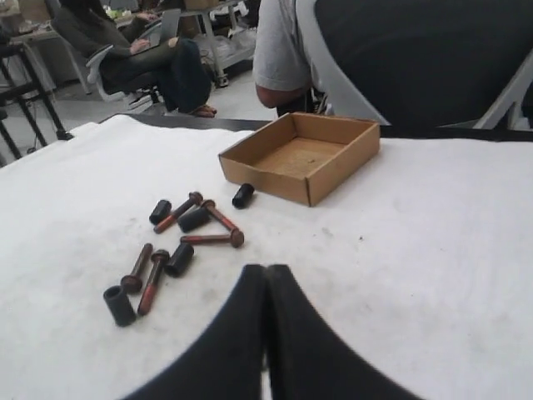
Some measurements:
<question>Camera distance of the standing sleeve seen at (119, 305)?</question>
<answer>34.9 cm</answer>
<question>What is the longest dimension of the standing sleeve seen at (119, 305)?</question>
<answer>3.6 cm</answer>
